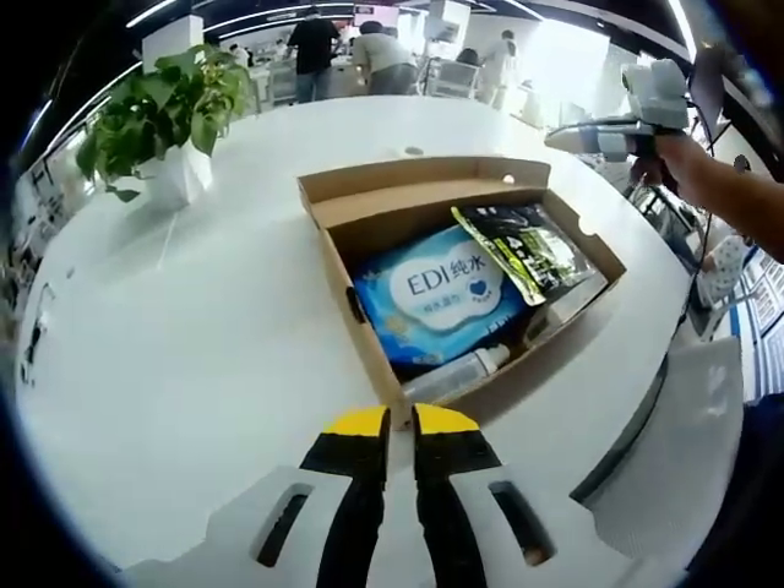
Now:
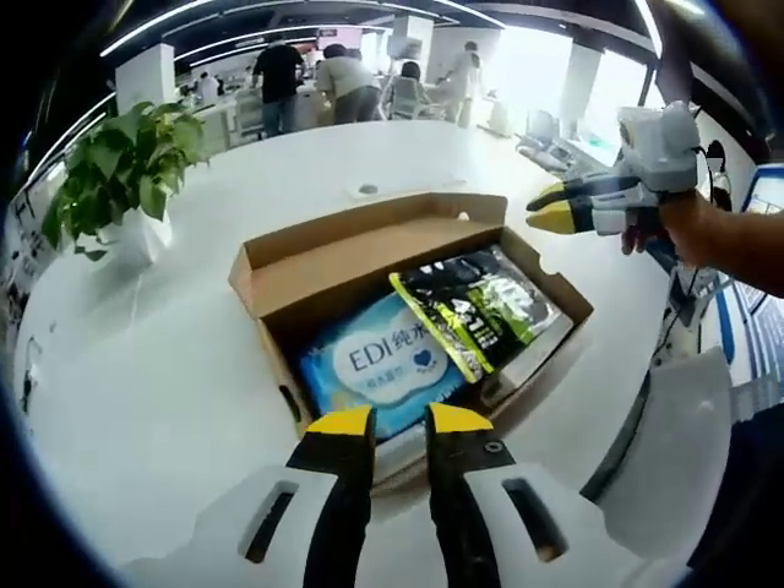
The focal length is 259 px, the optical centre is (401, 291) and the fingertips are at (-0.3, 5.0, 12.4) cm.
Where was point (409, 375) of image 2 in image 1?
[465, 303]
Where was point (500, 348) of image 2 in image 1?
[549, 284]
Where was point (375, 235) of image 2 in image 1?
[427, 185]
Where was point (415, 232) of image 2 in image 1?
[467, 185]
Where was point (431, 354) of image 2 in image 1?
[487, 285]
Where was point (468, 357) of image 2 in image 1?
[525, 284]
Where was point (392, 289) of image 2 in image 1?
[452, 222]
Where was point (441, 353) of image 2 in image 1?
[496, 284]
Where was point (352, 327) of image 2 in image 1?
[410, 254]
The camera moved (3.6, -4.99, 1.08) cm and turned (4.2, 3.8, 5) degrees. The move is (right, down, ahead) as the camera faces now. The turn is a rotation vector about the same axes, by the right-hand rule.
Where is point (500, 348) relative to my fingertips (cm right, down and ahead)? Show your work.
In image 1: (549, 284)
Lens distortion: too large to triangulate
Depth ≈ 20.3 cm
Right of the camera ≈ 8.3 cm
Down from the camera ≈ 4.8 cm
From the fingertips = (right, down, depth) − fingertips = (8.3, 4.8, 20.3) − (-0.3, 5.0, 12.4) = (8.6, -0.2, 7.9) cm
Between the fingers? no
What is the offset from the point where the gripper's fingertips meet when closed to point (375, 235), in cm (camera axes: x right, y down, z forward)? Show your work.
In image 1: (427, 185)
Lens distortion: too large to triangulate
Depth ≈ 33.9 cm
Right of the camera ≈ -3.5 cm
Down from the camera ≈ -7.5 cm
From the fingertips = (right, down, depth) − fingertips = (-3.5, -7.5, 33.9) − (-0.3, 5.0, 12.4) = (-3.2, -12.5, 21.5) cm
Between the fingers? no
